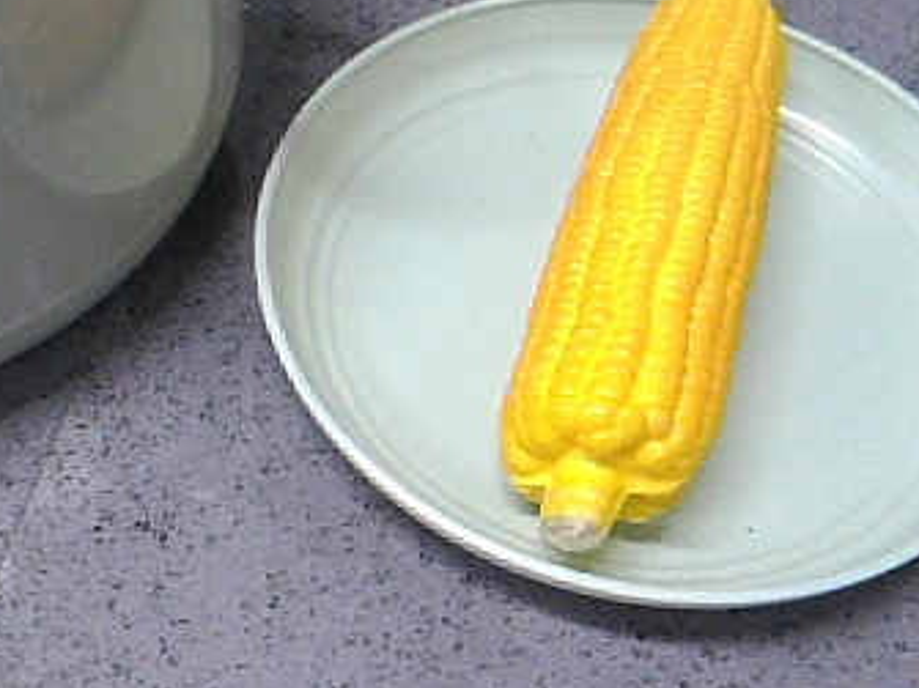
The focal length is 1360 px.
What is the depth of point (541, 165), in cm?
39.0
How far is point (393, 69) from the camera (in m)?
0.386
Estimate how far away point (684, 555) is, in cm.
31.8
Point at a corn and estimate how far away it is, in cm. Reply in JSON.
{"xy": [613, 404], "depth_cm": 29.6}
